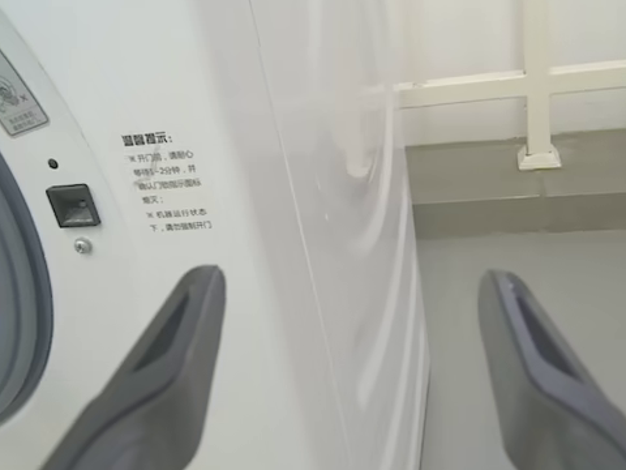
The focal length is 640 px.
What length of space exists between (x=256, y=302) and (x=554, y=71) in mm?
1002

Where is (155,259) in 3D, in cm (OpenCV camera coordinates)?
(-7.3, 1.1, 29.7)

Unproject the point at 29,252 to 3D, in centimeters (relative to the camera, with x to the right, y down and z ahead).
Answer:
(-15.1, 0.9, 34.2)

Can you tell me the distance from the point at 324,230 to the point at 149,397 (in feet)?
0.974

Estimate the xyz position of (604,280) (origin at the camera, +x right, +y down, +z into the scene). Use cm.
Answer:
(44.6, 7.0, 96.8)

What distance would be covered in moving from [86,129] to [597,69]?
105.8 centimetres

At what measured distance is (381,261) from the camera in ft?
1.825

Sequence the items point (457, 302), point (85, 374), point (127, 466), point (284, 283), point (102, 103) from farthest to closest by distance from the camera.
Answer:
1. point (457, 302)
2. point (85, 374)
3. point (284, 283)
4. point (102, 103)
5. point (127, 466)

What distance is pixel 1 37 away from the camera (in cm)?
28.0

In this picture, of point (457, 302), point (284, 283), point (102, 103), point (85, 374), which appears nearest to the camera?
point (102, 103)

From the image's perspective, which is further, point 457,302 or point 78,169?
point 457,302

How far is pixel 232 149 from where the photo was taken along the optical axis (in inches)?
10.42

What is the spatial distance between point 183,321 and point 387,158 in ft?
1.755

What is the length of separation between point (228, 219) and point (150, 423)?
0.202m

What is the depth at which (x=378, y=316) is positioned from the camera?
532 mm

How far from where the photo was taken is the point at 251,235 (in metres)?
0.282

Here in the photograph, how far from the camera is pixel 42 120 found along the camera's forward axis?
0.973 ft

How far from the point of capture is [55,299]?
0.352 m

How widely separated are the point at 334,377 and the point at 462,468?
1.329ft

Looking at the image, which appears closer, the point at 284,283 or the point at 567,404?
the point at 567,404

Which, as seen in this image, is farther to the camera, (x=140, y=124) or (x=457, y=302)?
(x=457, y=302)

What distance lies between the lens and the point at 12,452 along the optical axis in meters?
0.431

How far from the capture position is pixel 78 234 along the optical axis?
0.325m
